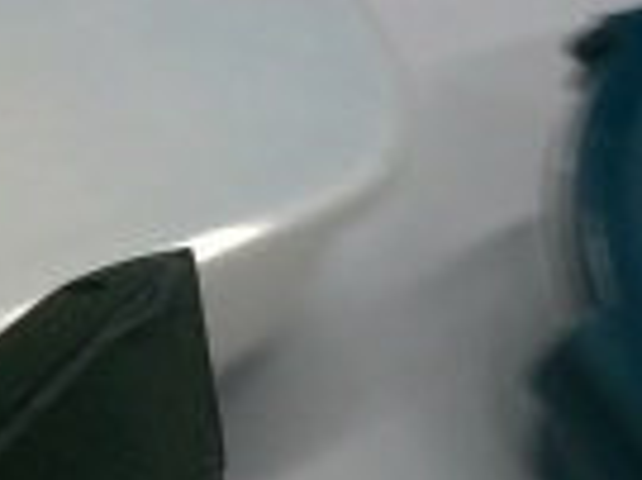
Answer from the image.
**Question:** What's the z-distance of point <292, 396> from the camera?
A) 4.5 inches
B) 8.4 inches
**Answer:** B

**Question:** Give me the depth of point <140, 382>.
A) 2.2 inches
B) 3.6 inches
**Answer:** B

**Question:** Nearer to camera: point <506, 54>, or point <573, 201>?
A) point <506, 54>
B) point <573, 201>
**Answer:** B

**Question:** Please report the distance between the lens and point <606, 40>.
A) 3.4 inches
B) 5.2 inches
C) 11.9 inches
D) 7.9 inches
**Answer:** D

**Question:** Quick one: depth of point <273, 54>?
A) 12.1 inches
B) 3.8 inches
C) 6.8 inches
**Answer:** C

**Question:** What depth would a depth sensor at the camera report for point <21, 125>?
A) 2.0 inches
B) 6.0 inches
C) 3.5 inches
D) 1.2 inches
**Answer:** B

